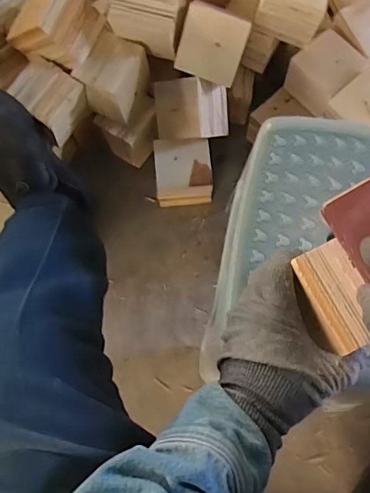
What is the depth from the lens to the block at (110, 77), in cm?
75.0
